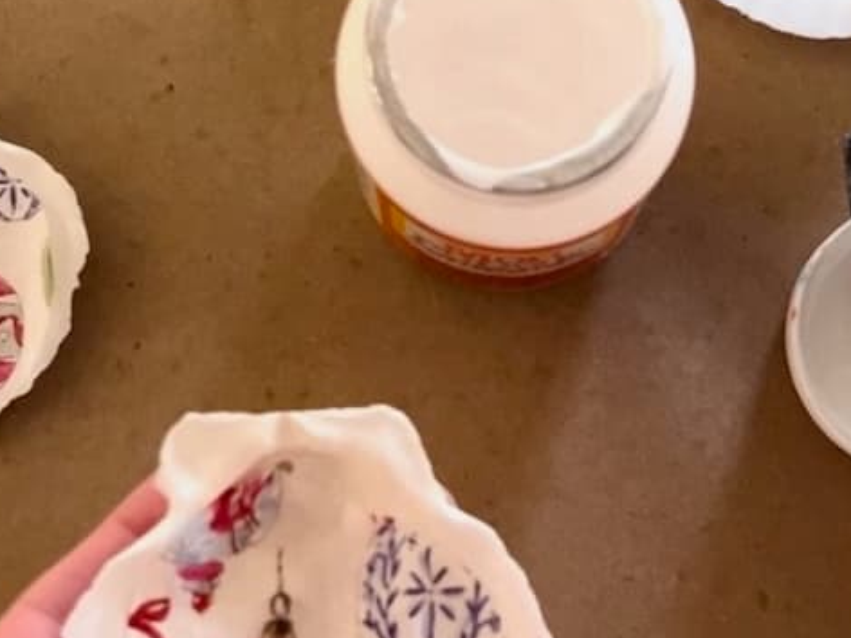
The depth of the jar label is 0.52 m.
The glass jar has a depth from the camera of 0.51 m.
Seen from the camera, the decoupaged shell near (305,635) lies at a depth of 0.51 m.
distance from the decoupaged shell near (305,635) to the jar label near (494,256) is roughly 0.08 m
Relative to the camera, the spot at pixel (402,379) sits at a depth of 0.57 m.
